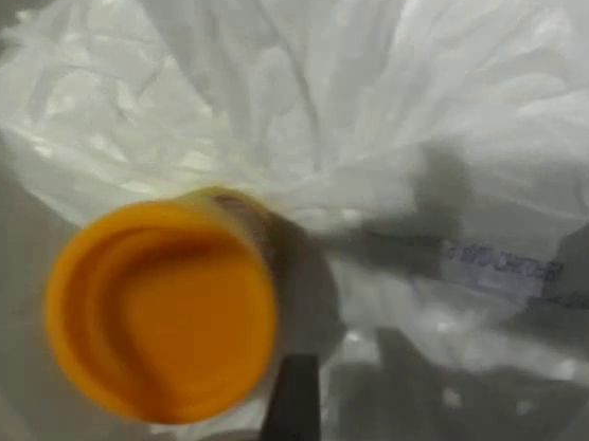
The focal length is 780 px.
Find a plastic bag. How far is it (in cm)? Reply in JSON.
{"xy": [380, 50], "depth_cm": 20.1}
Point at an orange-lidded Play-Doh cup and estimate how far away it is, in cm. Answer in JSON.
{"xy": [178, 331], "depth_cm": 17.3}
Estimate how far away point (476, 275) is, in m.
0.21
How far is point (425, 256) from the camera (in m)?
0.21
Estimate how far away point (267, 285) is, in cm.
17.1
